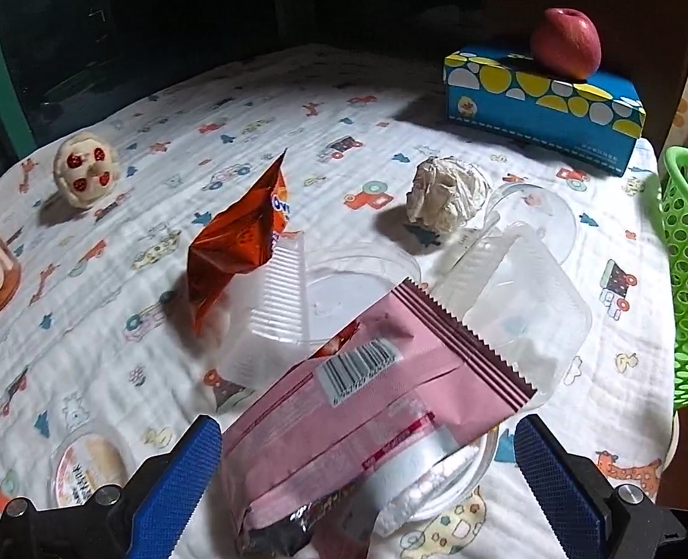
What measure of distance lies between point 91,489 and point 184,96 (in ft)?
2.011

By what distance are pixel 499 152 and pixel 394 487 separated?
0.349 meters

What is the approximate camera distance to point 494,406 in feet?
0.346

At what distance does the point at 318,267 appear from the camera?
250 mm

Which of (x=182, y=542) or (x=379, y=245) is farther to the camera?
(x=379, y=245)

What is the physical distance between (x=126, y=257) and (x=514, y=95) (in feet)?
1.323

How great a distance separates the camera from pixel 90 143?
31.7 centimetres

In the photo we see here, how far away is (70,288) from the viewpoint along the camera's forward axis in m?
0.263

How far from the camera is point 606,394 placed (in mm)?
162

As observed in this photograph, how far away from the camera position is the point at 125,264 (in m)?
0.274

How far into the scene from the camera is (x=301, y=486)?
0.368ft

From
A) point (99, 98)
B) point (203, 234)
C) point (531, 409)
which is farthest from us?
point (99, 98)

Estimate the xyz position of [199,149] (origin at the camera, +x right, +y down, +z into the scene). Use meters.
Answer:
(-0.174, -0.160, 0.403)

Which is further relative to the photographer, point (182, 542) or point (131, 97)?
point (131, 97)

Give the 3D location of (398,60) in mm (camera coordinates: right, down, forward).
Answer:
(96, -418, 607)

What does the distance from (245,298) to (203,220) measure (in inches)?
6.36

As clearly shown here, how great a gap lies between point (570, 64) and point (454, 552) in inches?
16.33

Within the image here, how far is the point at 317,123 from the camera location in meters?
0.413

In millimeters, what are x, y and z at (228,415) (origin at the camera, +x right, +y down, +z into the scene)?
(-63, 72, 181)

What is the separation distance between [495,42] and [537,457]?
525 mm

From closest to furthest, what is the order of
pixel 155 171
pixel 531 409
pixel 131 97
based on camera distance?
1. pixel 531 409
2. pixel 155 171
3. pixel 131 97

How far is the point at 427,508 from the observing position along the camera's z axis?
5.17 inches

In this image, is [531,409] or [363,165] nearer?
[531,409]
